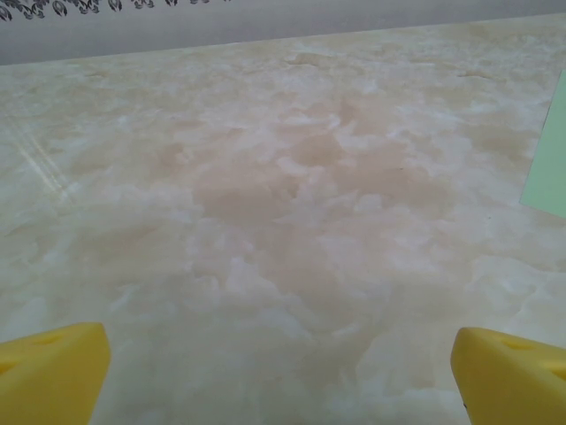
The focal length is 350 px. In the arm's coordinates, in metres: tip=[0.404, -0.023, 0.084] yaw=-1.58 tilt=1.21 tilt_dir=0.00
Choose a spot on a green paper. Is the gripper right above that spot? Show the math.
Green paper: at (545, 188)
Spot straight below the gripper: (280, 412)
Gap right in the picture ≈ 0.168 m
Gap up in the picture ≈ 0.126 m
Picture right, in the arm's axes = (cos(yaw), sin(yaw)) = (cos(-1.58), sin(-1.58)) = (-0.009, -1.000)
Picture up, in the arm's axes = (-sin(yaw), cos(yaw)) = (1.000, -0.009)
Move = gap right × picture right + gap up × picture up = 0.168 × (-0.009, -1.000) + 0.126 × (1.000, -0.009) = (0.124, -0.169) m
Goal = tip + move = (0.404, -0.023) + (0.124, -0.169) = (0.528, -0.192) m
Length of the move = √(0.124² + (-0.169)²) = 0.210 m
Lined up (within 0.02 m)? 0.210 ≥ 0.02, so no
